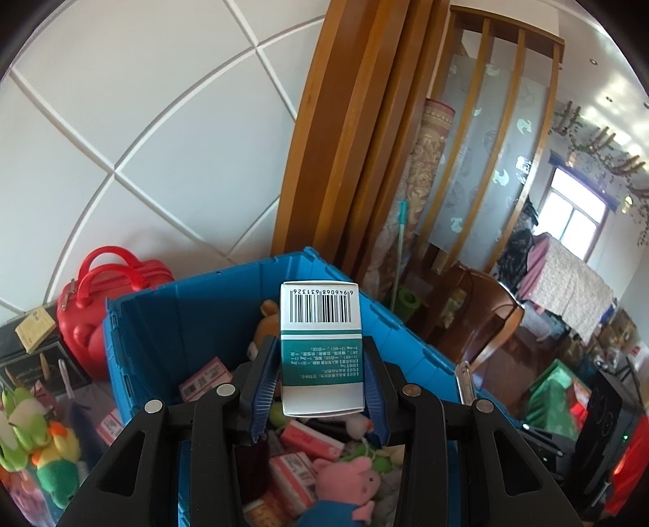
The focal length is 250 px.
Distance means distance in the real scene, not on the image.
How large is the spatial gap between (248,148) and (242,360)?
528 mm

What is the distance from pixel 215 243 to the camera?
2.180 feet

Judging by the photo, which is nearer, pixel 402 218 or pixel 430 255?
pixel 402 218

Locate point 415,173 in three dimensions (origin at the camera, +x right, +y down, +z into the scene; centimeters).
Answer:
(42.5, -46.5, 99.8)

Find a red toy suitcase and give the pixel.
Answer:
[102, 300]

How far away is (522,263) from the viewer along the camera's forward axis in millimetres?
2562

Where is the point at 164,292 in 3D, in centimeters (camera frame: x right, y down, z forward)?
(-24.8, 2.5, 34.5)

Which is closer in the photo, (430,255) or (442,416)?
(442,416)

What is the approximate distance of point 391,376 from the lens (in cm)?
8.9

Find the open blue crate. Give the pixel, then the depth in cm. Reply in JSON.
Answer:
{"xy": [175, 308], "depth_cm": 37.0}

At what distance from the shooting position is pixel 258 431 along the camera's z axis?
0.072 m

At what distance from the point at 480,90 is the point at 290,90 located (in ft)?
3.639

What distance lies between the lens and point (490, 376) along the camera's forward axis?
6.427 ft

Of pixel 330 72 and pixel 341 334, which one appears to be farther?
pixel 330 72

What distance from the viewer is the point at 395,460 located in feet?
1.192

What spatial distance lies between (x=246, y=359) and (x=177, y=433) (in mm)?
524

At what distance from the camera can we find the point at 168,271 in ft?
1.581

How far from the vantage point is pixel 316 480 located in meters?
0.292

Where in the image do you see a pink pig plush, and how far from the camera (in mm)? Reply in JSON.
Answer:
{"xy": [349, 483], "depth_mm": 276}

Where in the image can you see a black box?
[33,361]

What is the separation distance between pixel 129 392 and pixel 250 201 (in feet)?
1.936
